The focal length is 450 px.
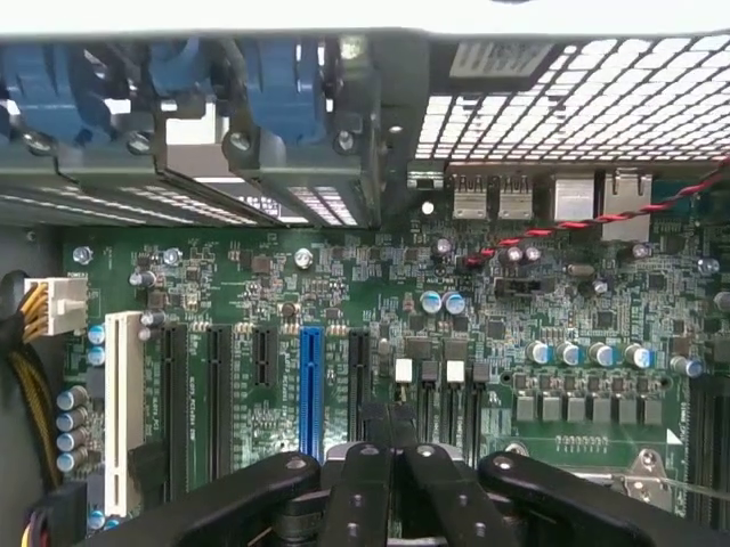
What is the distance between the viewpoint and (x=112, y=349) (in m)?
0.186

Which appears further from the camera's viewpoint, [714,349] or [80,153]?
[714,349]

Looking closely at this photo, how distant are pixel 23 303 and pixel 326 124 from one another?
0.157 meters

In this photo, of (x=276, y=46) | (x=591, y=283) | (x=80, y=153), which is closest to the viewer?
(x=276, y=46)

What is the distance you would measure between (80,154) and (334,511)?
8.3 cm

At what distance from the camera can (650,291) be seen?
19.0 cm

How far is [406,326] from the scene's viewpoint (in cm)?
19.5

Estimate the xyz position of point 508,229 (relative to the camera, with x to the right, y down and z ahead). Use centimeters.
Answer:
(6.2, -2.1, 19.1)

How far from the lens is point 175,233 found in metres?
0.200

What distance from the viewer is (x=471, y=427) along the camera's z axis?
0.630ft

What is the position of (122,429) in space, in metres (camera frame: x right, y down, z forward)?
(-0.102, 0.064, 0.189)

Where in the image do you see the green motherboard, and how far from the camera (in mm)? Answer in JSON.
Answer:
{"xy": [341, 298], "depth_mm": 197}

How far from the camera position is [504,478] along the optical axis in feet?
0.315

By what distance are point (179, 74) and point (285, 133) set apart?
0.065 ft

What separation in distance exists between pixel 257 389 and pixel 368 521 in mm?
133

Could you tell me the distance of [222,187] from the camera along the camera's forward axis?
107 mm

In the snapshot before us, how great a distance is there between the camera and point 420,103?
97mm

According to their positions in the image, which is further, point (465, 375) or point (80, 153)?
point (465, 375)
